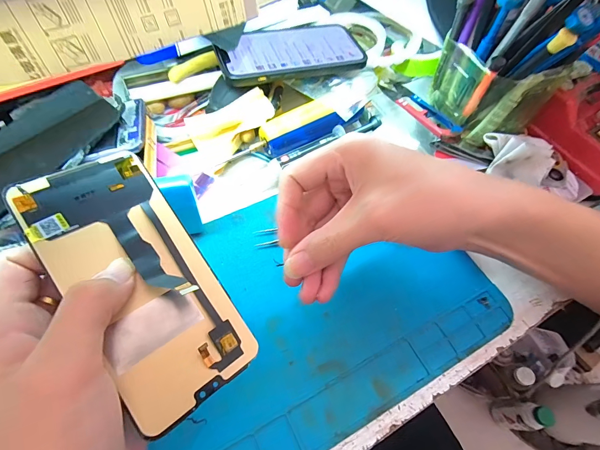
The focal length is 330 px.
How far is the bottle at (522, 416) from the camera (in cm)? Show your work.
Edge pixels: (490, 415), (554, 417)
Actual size across the line of sight ≈ 16.6 cm
Size in the image = √((554 − 490)² + (417 − 415)²) = 64 px
Distance = focal length × actual size / size in the image = 330 × 16.6 / 64 = 85.6 cm
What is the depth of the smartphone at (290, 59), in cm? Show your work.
Edge pixels: (219, 65), (359, 44)
Actual size across the line of sight ≈ 14.5 cm
Size in the image = √((359 − 219)² + (65 − 44)²) = 142 px
Distance = focal length × actual size / size in the image = 330 × 14.5 / 142 = 33.7 cm
